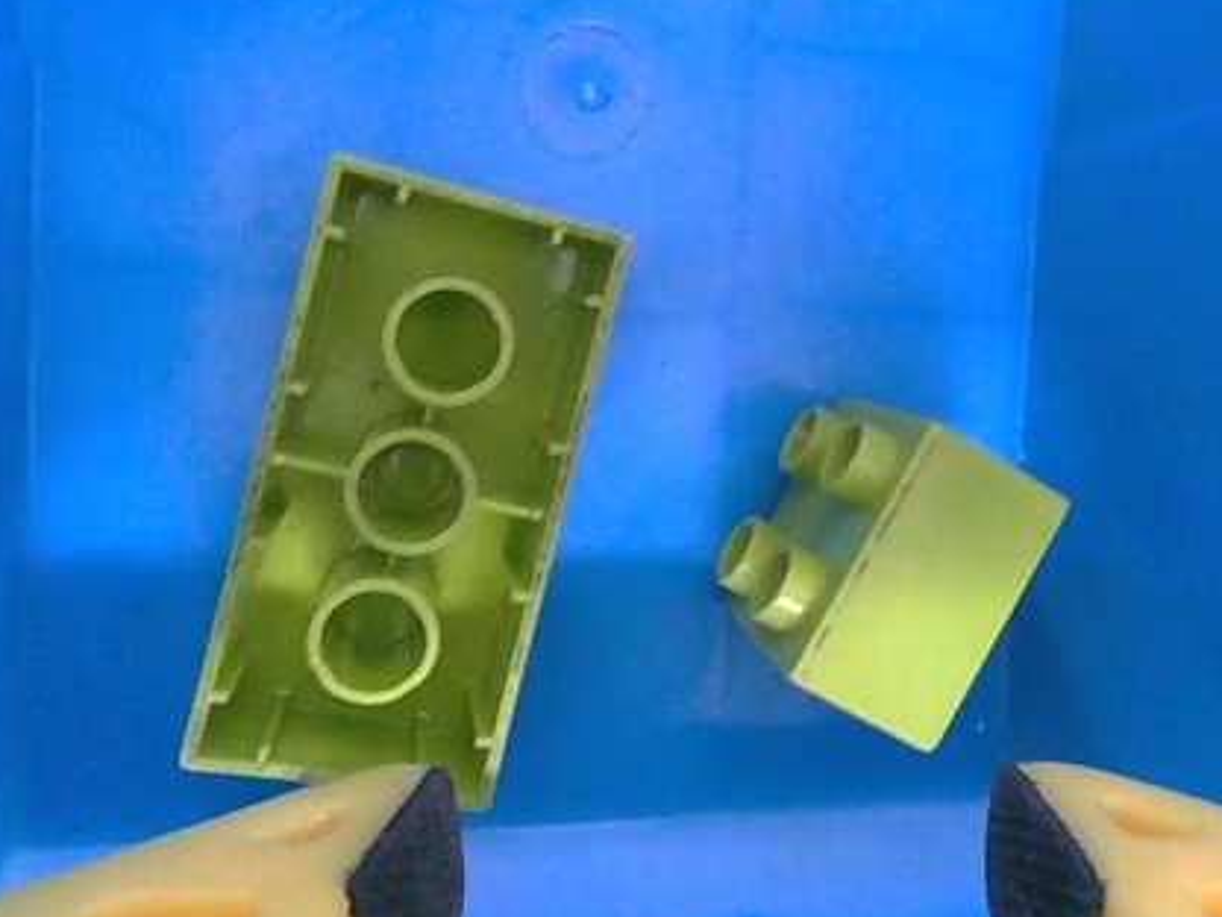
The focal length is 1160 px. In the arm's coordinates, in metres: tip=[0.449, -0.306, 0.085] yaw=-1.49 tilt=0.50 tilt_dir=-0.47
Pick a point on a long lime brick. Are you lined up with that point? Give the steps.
Long lime brick: pixel (403, 471)
Where the gripper would land: (598, 653)
Error right in the image ≈ -0.024 m
Error up in the image ≈ 0.026 m
Image right, in the arm's axes = (cos(yaw), sin(yaw)) = (cos(-1.49), sin(-1.49)) = (0.081, -0.997)
Image up, in the arm's axes = (-sin(yaw), cos(yaw)) = (0.997, 0.081)
Move = error right × image right + error up × image up = -0.024 × (0.081, -0.997) + 0.026 × (0.997, 0.081) = (0.024, 0.026) m
Goal = tip + move = (0.449, -0.306) + (0.024, 0.026) = (0.473, -0.280) m
Distance to move = √(0.024² + 0.026²) = 0.035 m
Lined up (within 0.02 m)? 0.035 ≥ 0.02, so no
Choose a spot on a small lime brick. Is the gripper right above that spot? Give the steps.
Small lime brick: pixel (903, 571)
Where the gripper would land: (598, 653)
Error right in the image ≈ 0.027 m
Error up in the image ≈ 0.015 m
Image right, in the arm's axes = (cos(yaw), sin(yaw)) = (cos(-1.49), sin(-1.49)) = (0.081, -0.997)
Image up, in the arm's axes = (-sin(yaw), cos(yaw)) = (0.997, 0.081)
Move = error right × image right + error up × image up = 0.027 × (0.081, -0.997) + 0.015 × (0.997, 0.081) = (0.017, -0.026) m
Goal = tip + move = (0.449, -0.306) + (0.017, -0.026) = (0.466, -0.332) m
Distance to move = √(0.017² + (-0.026)²) = 0.031 m
Lined up (within 0.02 m)? 0.031 ≥ 0.02, so no
